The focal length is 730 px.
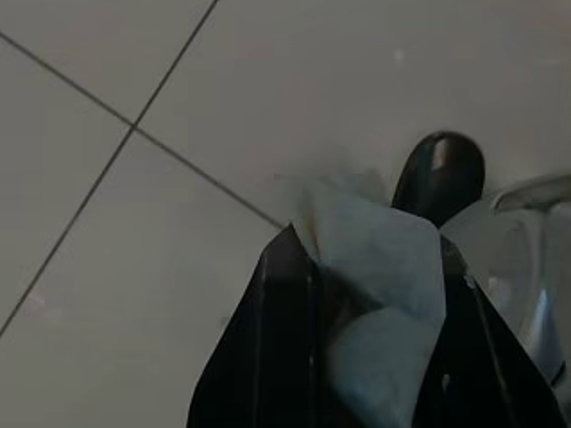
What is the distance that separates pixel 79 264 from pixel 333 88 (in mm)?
286

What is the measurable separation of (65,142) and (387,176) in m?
0.293

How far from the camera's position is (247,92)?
0.641 m

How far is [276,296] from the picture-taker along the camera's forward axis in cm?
8.2

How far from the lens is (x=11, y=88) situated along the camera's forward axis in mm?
657

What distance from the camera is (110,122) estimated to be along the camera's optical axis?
2.153ft

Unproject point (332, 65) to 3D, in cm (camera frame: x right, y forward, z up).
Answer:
(4.2, 63.1, 13.0)

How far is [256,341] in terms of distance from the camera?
77 millimetres

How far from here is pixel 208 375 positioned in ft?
0.251

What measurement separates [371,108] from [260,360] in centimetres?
57.8

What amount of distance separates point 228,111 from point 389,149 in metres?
0.146

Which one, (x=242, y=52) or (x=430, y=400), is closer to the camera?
(x=430, y=400)

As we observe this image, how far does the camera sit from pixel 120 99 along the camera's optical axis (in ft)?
2.136

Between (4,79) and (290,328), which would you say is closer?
(290,328)

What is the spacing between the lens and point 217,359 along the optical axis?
0.078 m

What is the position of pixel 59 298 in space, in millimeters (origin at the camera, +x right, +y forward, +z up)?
(-210, 695, -78)

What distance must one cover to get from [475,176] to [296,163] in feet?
0.508

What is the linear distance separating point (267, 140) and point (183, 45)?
112 millimetres

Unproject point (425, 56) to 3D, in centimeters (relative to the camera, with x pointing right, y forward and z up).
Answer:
(12.2, 62.3, 13.7)

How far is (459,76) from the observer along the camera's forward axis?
0.624 m
